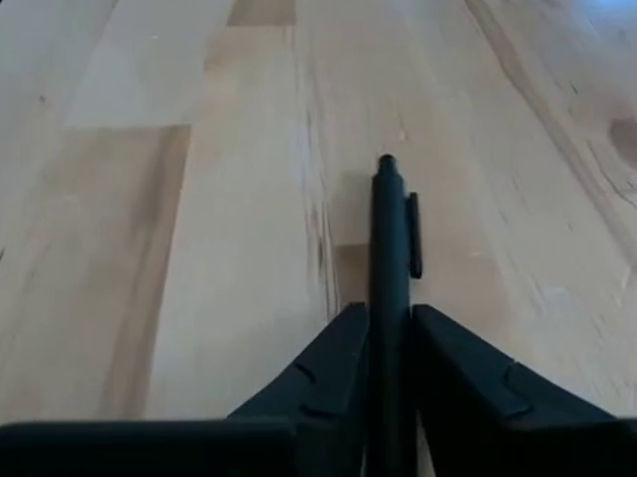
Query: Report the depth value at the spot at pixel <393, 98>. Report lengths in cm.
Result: 16.7
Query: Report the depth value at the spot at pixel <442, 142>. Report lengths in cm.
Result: 15.2
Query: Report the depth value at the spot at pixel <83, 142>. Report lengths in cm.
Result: 15.2
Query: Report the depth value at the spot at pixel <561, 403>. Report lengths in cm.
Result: 5.9
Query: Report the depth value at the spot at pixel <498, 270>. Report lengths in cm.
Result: 11.9
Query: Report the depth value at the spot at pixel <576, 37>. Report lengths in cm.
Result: 19.5
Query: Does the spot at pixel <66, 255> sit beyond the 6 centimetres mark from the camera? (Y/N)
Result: Y
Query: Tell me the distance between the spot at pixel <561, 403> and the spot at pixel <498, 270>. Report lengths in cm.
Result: 6.4
